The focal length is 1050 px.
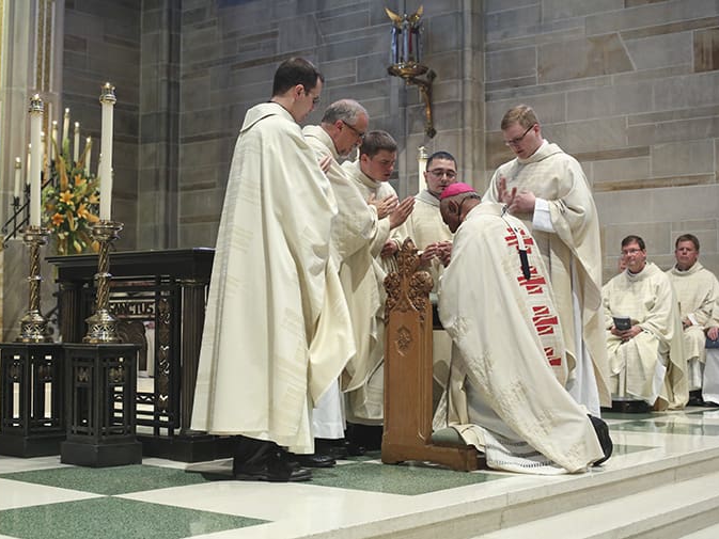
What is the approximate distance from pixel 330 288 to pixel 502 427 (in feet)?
3.33

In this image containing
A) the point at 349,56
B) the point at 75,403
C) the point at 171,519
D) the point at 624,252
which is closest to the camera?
the point at 171,519

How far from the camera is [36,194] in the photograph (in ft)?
16.6

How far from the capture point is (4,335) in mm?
8023

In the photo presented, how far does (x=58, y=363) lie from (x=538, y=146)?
2831 millimetres

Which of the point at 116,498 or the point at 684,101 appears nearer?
the point at 116,498

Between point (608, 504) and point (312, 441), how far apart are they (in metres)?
1.30

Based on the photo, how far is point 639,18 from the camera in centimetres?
1030

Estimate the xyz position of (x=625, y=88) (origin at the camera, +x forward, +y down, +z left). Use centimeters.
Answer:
(1031, -178, -261)

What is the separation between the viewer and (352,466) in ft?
15.9

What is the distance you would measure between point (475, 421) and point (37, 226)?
7.45 ft

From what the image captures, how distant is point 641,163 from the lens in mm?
10180

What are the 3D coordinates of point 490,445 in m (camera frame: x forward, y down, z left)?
(4.70, 0.79, -0.59)

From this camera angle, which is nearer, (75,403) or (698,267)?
(75,403)

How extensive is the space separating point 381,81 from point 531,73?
1.83m

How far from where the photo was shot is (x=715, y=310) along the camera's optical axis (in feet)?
30.0

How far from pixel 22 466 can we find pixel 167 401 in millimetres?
750

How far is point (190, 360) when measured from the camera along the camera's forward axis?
5.07 meters

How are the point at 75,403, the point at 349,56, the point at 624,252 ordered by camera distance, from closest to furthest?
the point at 75,403, the point at 624,252, the point at 349,56

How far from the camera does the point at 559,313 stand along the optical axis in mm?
5660

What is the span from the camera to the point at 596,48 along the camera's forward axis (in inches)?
414

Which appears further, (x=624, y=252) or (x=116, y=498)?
(x=624, y=252)

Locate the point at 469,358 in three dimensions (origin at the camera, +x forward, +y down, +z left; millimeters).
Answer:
(4684, 396, -491)
